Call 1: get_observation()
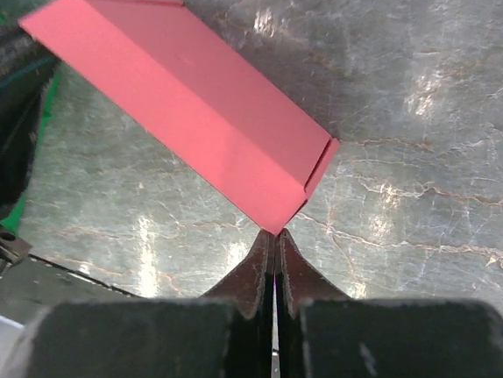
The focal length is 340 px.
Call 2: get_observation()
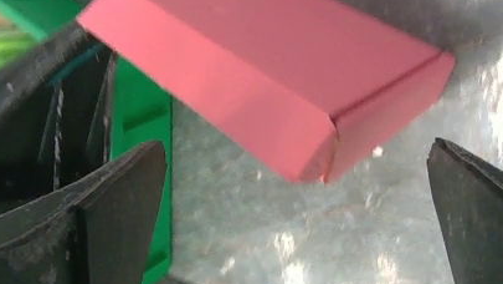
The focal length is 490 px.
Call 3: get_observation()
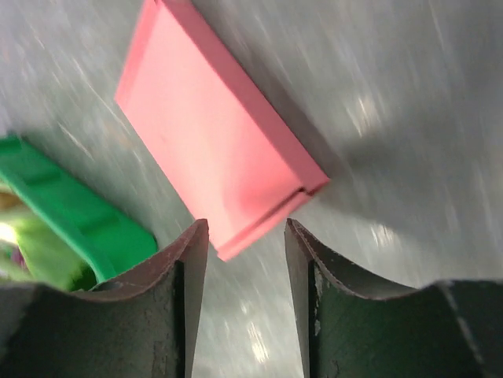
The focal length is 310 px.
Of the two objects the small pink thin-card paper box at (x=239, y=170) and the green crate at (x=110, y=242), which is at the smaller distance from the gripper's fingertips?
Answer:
small pink thin-card paper box
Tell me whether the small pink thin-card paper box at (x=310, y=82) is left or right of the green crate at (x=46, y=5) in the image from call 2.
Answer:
right
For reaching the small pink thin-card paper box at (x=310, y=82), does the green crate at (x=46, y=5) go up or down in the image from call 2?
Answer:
down
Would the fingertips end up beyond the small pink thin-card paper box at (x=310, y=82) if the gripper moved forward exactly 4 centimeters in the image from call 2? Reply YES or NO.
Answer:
YES
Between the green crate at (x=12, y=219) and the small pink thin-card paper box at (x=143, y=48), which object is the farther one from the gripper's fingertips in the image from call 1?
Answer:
green crate
